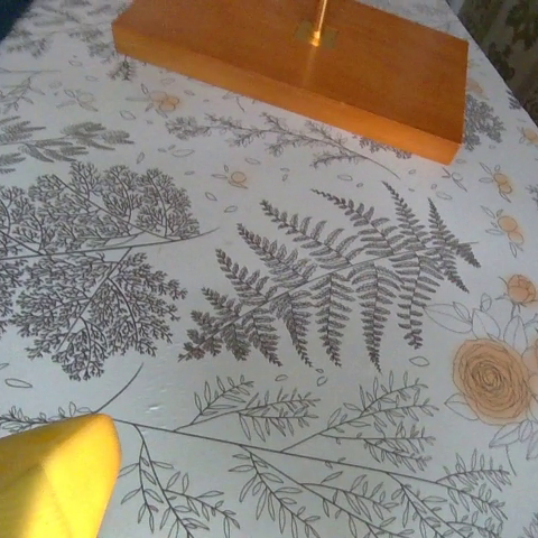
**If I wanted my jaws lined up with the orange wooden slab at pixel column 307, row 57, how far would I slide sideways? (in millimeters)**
About 14 mm to the left.

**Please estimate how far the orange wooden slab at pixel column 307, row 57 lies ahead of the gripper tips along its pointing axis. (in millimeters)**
228 mm ahead.

